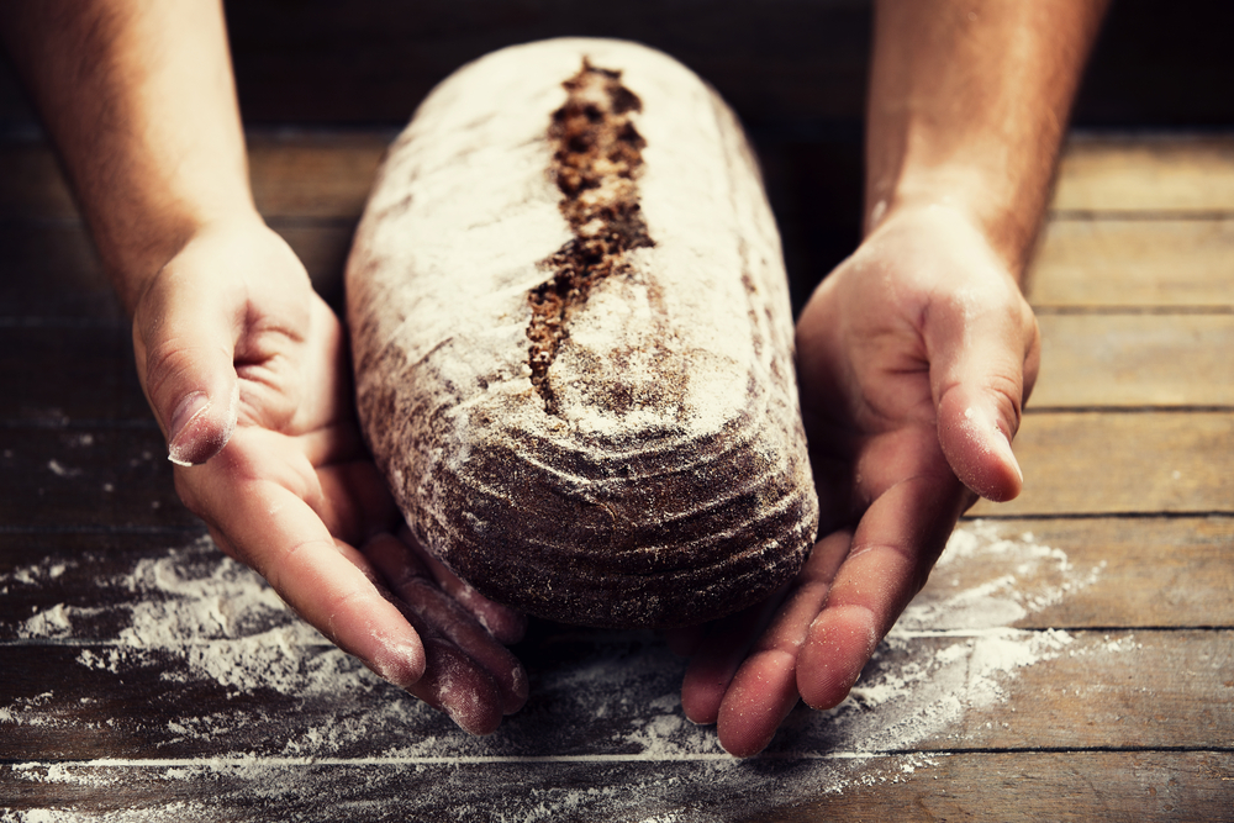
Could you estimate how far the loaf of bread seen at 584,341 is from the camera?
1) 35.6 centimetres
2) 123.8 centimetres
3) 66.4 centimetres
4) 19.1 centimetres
1) 35.6 centimetres
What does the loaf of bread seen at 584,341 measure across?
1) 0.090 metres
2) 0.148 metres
2) 0.148 metres
